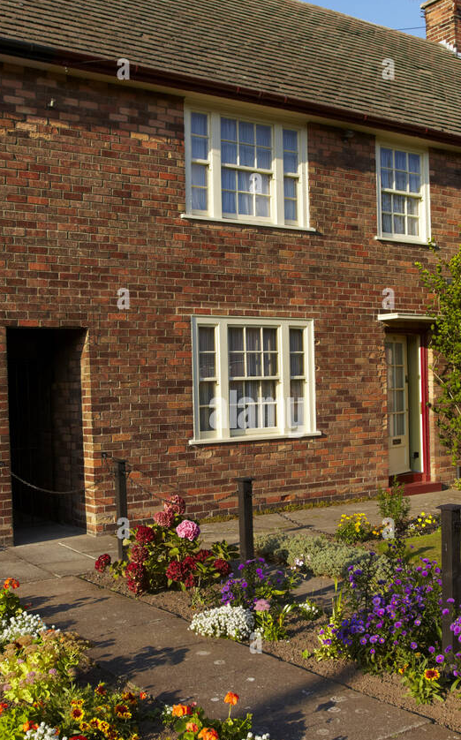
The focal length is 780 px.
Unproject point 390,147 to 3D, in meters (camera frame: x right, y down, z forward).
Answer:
(2.78, -3.82, 13.97)

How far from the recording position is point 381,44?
16.8m

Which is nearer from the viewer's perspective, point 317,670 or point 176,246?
point 317,670

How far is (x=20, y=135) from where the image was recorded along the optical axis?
10.1 meters

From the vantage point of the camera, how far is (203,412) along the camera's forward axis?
1142 cm

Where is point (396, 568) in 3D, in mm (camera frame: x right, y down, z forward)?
(1346, 1610, 6206)

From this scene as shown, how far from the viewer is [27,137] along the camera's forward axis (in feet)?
33.3

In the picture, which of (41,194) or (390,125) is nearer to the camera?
(41,194)

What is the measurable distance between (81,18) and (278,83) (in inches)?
119

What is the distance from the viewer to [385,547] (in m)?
8.72

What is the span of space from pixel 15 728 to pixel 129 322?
726cm

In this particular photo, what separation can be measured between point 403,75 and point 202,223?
6672 millimetres

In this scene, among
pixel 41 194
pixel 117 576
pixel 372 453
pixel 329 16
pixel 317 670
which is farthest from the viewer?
pixel 329 16

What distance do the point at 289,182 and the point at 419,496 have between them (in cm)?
556

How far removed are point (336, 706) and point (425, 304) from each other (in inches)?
415

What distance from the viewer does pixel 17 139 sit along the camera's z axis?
10.1 m

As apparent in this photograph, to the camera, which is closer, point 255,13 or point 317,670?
point 317,670

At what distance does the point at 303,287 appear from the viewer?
1250 cm

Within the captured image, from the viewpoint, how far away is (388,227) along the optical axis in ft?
45.4

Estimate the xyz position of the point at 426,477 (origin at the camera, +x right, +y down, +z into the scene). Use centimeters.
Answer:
(358, 196, 1411)

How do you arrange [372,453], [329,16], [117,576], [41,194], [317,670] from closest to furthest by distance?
[317,670] < [117,576] < [41,194] < [372,453] < [329,16]

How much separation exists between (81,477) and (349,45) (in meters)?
10.2

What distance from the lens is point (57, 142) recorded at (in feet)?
34.0
